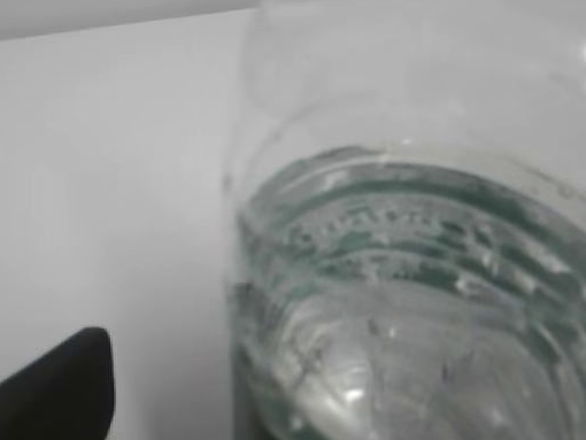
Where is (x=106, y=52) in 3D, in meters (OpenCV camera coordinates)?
(-0.095, -0.086, 0.295)

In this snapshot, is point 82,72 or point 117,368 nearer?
point 117,368

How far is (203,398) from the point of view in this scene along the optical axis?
5.99 inches

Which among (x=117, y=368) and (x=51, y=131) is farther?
(x=51, y=131)

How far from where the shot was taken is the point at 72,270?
17.9 centimetres

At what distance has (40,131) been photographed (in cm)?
23.1

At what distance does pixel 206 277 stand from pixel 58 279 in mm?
44

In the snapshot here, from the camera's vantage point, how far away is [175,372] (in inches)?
6.16

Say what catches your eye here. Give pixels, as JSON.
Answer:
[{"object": "bottle", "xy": [445, 298]}]

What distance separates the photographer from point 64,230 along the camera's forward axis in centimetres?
19.1

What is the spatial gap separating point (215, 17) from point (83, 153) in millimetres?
169

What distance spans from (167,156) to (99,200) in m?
0.038

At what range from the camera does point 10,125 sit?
0.231m

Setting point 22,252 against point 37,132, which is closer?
point 22,252

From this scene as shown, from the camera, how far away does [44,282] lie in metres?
0.173

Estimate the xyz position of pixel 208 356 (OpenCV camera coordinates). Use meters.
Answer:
(-0.024, 0.039, 0.162)

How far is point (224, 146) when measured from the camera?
0.809 ft
